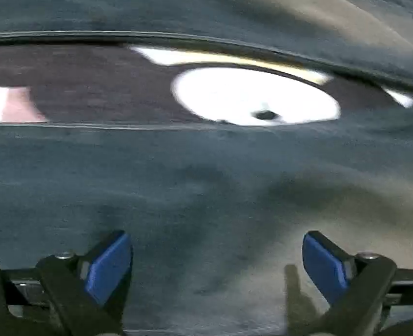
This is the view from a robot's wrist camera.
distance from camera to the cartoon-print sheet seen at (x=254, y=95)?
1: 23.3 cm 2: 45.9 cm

1

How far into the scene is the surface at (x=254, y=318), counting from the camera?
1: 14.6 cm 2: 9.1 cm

1

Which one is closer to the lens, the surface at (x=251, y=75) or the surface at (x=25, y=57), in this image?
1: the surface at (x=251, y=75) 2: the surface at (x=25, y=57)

2

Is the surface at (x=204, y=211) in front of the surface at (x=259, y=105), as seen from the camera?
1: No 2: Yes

2

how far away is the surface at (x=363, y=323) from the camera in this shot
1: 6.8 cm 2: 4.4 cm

1

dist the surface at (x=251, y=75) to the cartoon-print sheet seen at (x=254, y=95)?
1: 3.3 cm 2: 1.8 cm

2

